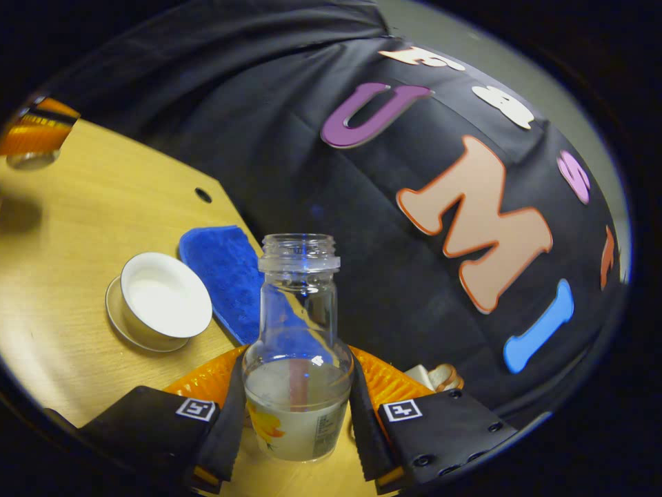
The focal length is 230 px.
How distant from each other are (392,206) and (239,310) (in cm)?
38.6

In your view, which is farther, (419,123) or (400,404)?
(419,123)

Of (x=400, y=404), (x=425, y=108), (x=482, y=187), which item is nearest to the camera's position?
(x=400, y=404)

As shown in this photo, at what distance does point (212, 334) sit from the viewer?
0.219m

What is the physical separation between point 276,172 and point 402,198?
0.339 metres

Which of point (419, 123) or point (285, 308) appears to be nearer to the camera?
point (285, 308)

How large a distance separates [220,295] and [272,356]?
0.691ft

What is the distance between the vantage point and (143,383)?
0.095 m

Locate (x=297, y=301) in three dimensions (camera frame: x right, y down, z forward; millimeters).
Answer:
(-14, 26, 91)

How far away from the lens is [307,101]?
0.539 m

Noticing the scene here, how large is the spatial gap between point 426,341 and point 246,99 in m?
0.843

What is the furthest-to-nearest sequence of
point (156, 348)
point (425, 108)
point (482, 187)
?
point (425, 108)
point (482, 187)
point (156, 348)

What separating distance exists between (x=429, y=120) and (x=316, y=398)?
2.130ft

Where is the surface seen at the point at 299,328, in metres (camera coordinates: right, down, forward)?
(-0.014, 0.041, 0.093)

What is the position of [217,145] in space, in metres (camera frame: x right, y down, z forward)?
(-0.314, -0.341, 0.505)

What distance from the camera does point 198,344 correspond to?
18.8cm

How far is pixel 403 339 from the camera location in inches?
17.66

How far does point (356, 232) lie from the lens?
49.3 cm

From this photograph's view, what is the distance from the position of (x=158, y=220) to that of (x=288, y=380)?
1.081 feet

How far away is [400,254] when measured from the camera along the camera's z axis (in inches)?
18.14

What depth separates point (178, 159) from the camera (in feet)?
1.712

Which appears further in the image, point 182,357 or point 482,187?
point 482,187

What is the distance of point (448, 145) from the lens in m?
0.428
